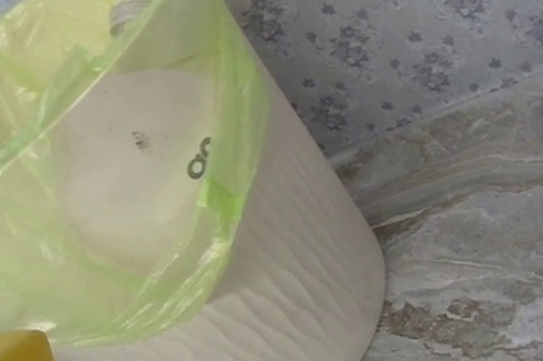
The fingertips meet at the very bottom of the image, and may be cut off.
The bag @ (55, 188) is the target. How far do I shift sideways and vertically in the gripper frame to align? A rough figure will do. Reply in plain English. To line the gripper up with the bag @ (55, 188) in its own frame, it should move 0.11 metres left and 0.05 metres down.
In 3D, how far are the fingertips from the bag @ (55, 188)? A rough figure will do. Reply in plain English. The separation between the fingertips and the bag @ (55, 188) measures 0.18 metres.
